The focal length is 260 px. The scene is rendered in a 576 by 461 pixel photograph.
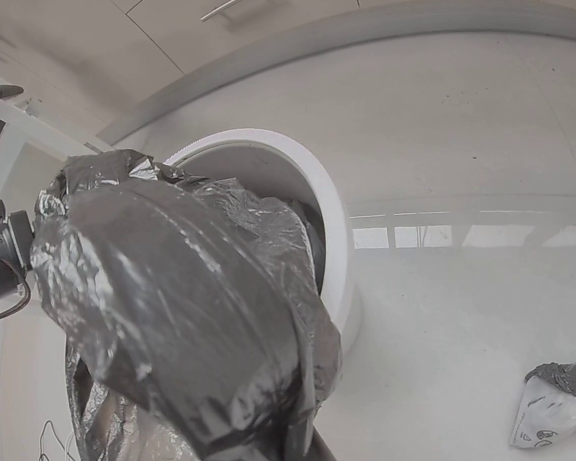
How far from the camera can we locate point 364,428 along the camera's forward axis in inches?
10.64

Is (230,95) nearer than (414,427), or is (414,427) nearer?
(414,427)

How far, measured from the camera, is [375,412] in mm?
275

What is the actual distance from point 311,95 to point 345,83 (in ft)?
0.251

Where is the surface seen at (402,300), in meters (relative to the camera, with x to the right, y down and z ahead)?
(0.155, 0.090, 0.326)

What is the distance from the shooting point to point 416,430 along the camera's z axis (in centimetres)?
24.6

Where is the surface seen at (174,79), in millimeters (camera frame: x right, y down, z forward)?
(-301, -424, 643)

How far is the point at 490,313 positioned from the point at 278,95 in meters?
0.606

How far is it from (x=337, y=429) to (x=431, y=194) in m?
0.364

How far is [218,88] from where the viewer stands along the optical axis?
74.0 cm

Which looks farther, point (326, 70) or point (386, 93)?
point (326, 70)

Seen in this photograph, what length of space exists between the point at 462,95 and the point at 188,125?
68.3cm

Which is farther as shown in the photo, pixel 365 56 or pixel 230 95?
pixel 230 95

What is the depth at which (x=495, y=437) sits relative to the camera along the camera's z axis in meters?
0.202

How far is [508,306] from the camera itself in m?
0.265

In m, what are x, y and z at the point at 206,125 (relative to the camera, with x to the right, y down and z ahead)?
(-0.217, -0.290, 0.681)

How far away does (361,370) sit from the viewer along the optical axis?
30.7 cm

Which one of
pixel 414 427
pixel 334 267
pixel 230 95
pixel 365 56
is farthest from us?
pixel 230 95

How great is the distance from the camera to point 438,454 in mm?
221

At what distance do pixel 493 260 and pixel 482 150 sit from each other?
18.4cm

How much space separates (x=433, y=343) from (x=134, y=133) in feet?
3.633

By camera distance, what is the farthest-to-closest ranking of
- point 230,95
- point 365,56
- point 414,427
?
point 230,95, point 365,56, point 414,427

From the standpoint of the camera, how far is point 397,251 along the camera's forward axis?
0.356 m
